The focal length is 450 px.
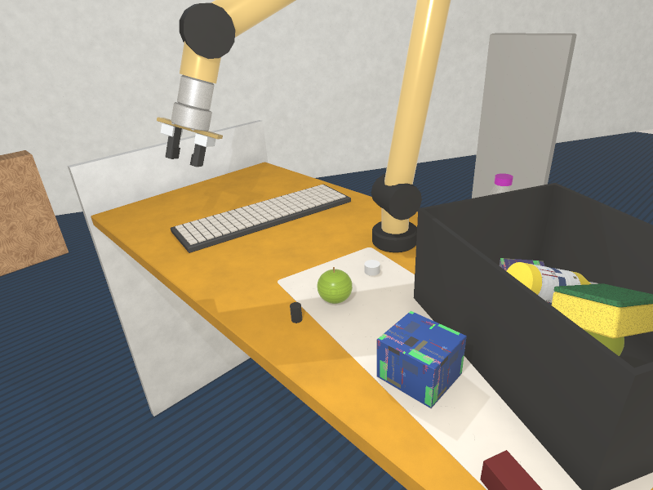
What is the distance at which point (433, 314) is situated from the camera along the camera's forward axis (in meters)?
0.72

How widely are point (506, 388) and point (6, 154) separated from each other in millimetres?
2703

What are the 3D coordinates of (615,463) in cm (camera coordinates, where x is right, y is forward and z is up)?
(28.5, 43.9, -21.5)

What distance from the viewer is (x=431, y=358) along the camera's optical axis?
0.55 metres

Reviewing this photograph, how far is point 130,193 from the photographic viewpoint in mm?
1226

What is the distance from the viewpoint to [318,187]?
4.012ft

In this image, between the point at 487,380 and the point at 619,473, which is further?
the point at 487,380

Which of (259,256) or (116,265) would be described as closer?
(259,256)

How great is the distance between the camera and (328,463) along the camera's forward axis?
1.34 meters

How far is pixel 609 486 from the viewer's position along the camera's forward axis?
0.46 metres

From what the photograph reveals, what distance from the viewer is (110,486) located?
1.31m

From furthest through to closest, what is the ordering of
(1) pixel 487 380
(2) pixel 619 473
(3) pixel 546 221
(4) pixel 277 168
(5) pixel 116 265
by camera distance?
(4) pixel 277 168 → (5) pixel 116 265 → (3) pixel 546 221 → (1) pixel 487 380 → (2) pixel 619 473

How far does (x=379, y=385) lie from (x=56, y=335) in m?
1.84

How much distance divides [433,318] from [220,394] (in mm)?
1121

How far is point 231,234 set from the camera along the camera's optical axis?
3.291 ft

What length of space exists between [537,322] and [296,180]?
3.098 ft

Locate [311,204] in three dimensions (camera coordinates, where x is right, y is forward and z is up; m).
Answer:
(-0.038, 1.121, 0.102)
